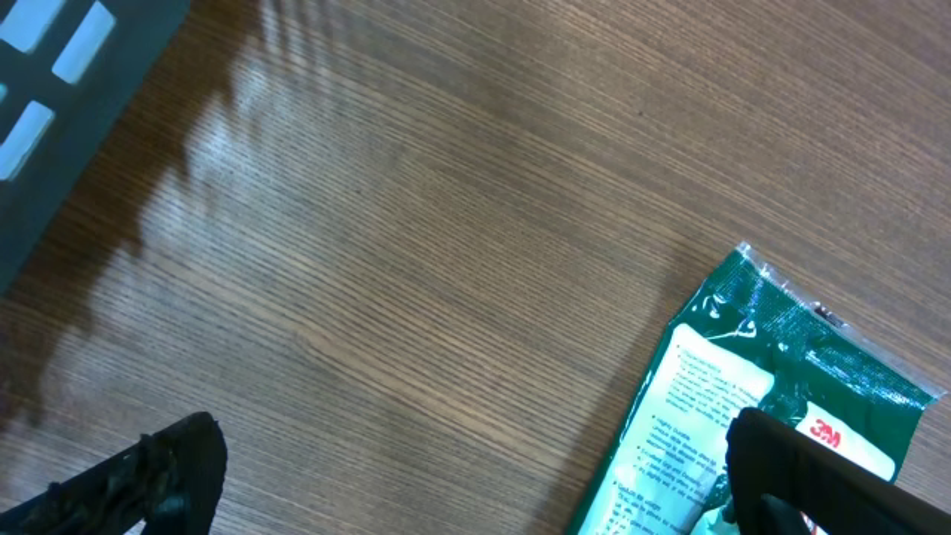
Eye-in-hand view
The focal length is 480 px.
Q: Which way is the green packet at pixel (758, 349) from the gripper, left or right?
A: Aligning the TCP with the green packet at pixel (758, 349) requires a shift to the right.
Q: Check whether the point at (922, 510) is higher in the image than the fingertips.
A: No.
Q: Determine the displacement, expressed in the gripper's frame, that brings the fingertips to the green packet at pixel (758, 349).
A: Measured from the fingertips in the gripper frame, the green packet at pixel (758, 349) lies 13.4 cm right, 6.3 cm down and 11.8 cm forward.
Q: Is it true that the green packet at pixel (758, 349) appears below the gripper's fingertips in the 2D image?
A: No.
